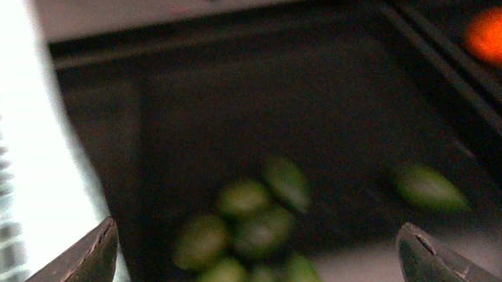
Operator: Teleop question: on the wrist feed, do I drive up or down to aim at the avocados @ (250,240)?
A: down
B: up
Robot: A
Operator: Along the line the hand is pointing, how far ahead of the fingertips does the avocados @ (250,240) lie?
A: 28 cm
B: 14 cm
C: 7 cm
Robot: A
